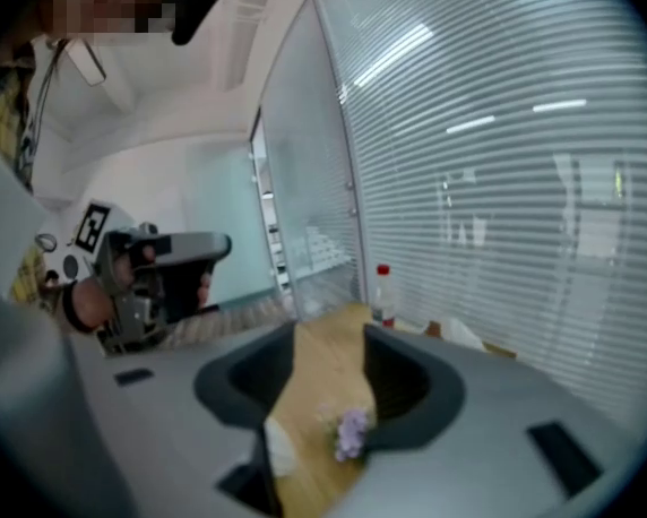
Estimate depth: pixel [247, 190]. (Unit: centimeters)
216.2
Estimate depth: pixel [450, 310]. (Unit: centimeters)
37.1
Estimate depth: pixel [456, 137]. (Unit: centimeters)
24.7
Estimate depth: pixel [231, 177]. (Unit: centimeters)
202.6
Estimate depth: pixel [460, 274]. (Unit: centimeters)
33.2
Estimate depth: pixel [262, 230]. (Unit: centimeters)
235.7
